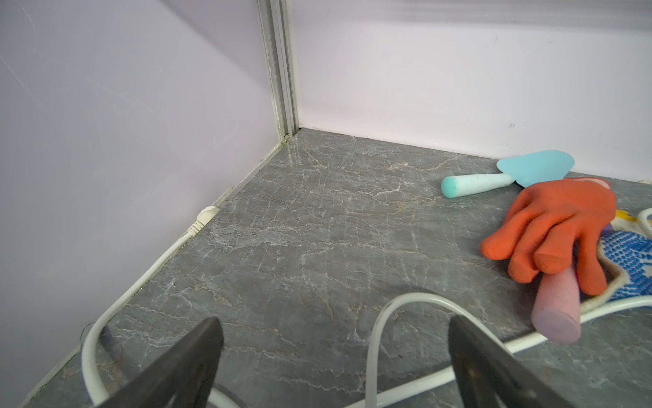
Operator: If the orange glove were pushed directly toward the centre of the photo, which way would it move in the image, right or left?
A. left B. right
Robot: A
Operator: If pixel size alone were used to judge real size, would that method underestimate or overestimate the blue trowel relative to the pink handle?
A. underestimate B. overestimate
Robot: A
Operator: Which of the orange glove or the blue trowel would a ball rolled straight from the camera at constant speed hit first, if aimed at each in turn?
A. the orange glove B. the blue trowel
Robot: A
Operator: Turn the image a quarter turn anticlockwise: which of the pink handle or the orange glove is then nearer the right-hand edge?
A. the orange glove B. the pink handle
Robot: B
